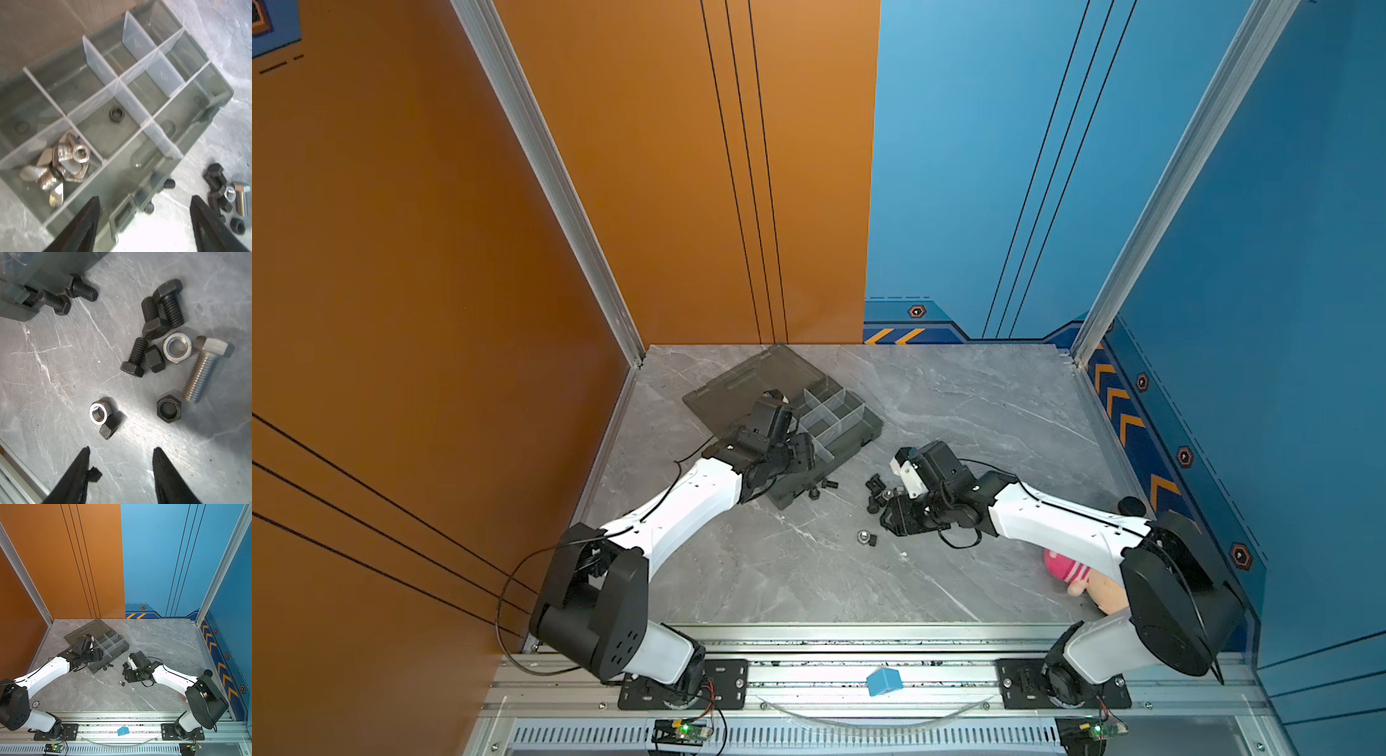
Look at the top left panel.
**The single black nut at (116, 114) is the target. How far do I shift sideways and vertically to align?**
1.7 in left, then 0.1 in up

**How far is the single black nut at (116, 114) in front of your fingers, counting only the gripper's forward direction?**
about 5.6 in

